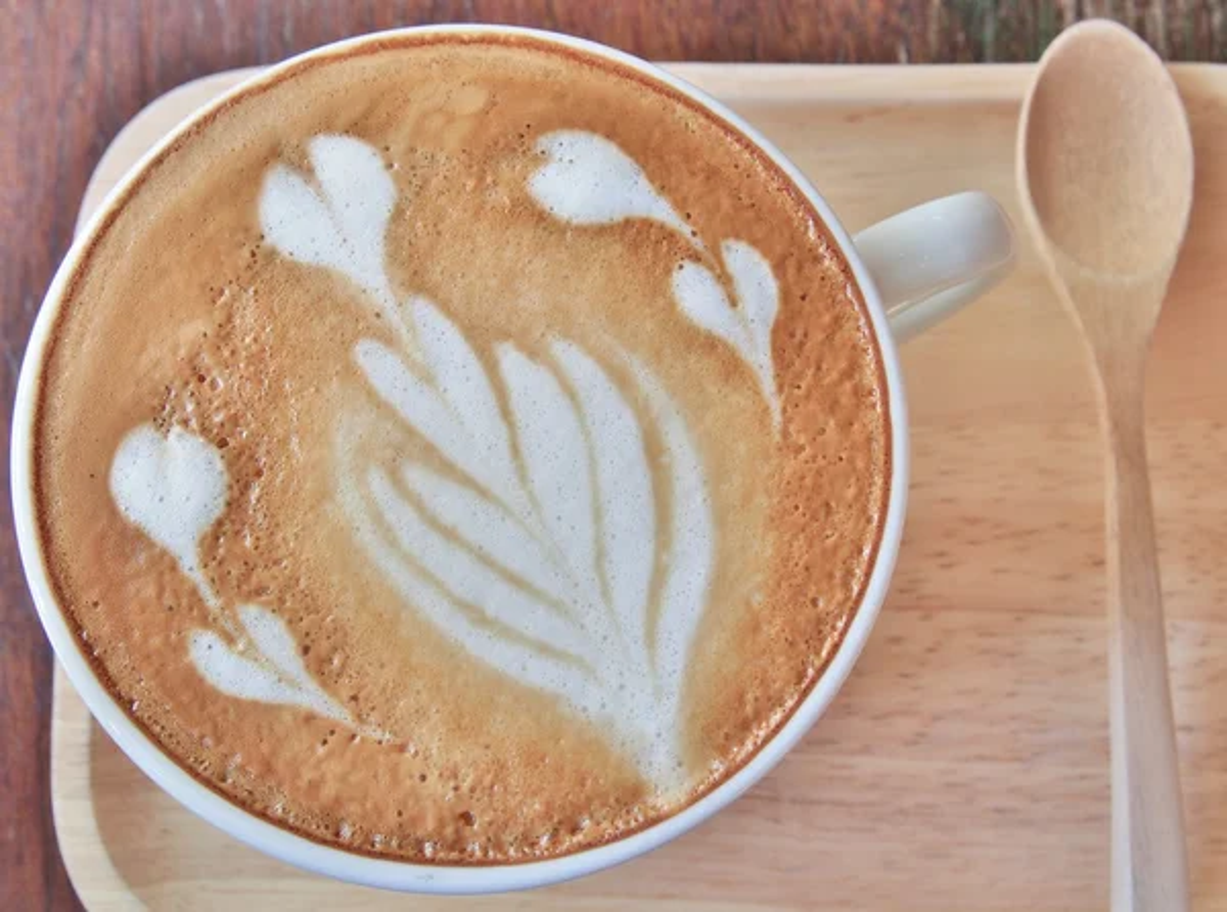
(1) How much distance lies between the spoon bowl seen at 1107,152 and the white ceramic cup seen at 896,305, point to point in cm?
Solution: 4.9
(2) What distance separates the spoon bowl from the camera in cm?
Solution: 26.8
(3) depth of pixel 442,217
(in cm)
Solution: 23.9
(4) Find the depth of pixel 677,773. (in cm)
Solution: 23.3
(5) How much distance separates the camera from the cup handle seen at 937,258 in cm?
Solution: 23.8
